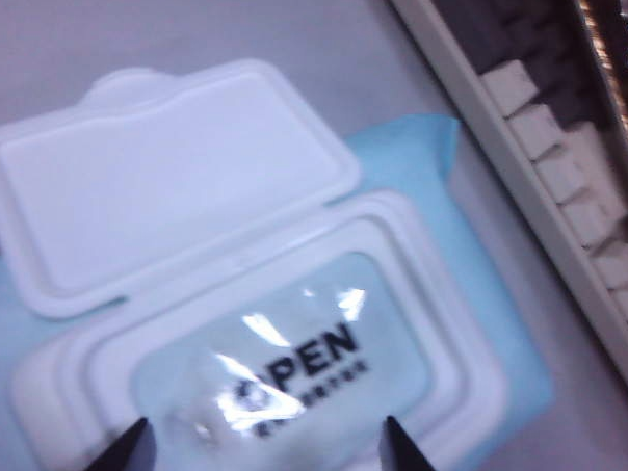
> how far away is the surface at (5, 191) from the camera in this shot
approximately 0.124 m
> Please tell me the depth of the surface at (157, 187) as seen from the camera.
approximately 0.134 m
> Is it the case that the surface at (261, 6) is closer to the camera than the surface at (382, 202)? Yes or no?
no
